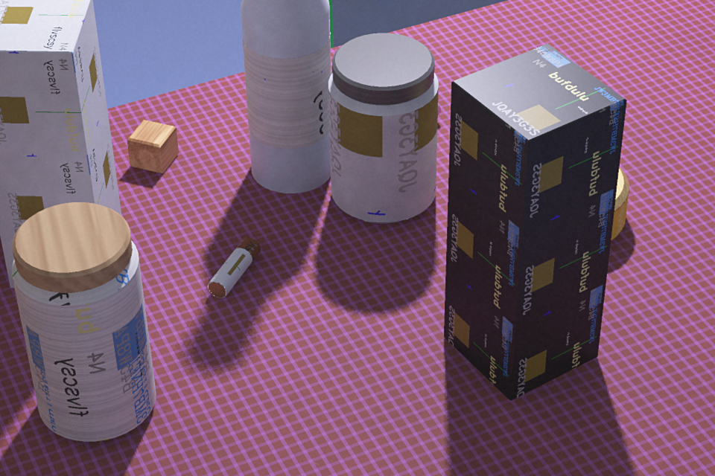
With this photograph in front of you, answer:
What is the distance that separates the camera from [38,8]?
1007mm

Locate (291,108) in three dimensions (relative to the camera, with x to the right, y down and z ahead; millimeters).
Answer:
(-45, -89, 1122)

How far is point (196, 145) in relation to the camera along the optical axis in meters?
1.215

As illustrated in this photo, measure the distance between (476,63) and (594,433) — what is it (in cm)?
40.5

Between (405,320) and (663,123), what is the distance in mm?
293

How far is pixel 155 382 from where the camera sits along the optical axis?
102.3 cm

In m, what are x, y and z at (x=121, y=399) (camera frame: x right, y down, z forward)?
(-0.139, 0.095, 0.964)

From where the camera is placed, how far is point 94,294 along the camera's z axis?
910 mm

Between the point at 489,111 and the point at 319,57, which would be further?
the point at 319,57

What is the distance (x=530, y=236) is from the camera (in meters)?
0.927

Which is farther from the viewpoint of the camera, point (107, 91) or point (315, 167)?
point (107, 91)

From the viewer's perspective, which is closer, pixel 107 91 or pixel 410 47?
pixel 410 47

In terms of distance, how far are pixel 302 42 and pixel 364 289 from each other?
0.170 m

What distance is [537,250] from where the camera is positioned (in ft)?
3.074

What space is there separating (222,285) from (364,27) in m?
1.576

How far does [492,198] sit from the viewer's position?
0.934 metres

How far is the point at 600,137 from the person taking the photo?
0.913 metres
